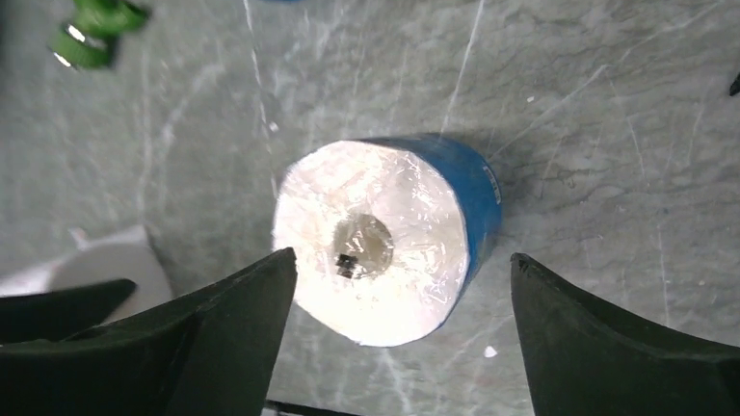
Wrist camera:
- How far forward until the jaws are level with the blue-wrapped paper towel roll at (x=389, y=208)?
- approx. 47 mm
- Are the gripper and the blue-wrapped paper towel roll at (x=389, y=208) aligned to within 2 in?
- yes
